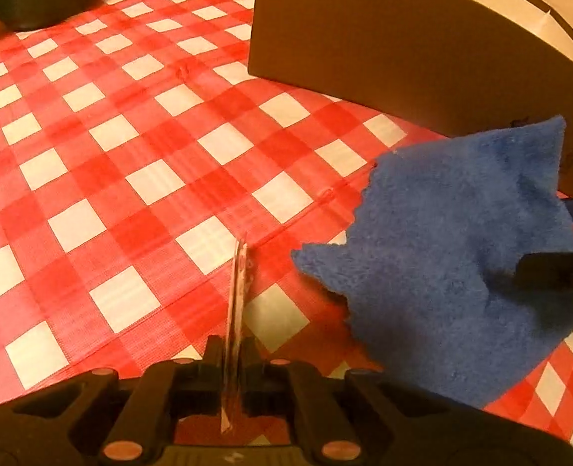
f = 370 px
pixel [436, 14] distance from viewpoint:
0.200 m
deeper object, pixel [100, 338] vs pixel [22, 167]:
pixel [22, 167]
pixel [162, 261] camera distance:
0.184 m
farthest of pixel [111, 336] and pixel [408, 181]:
pixel [408, 181]
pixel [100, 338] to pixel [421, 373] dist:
0.160 m
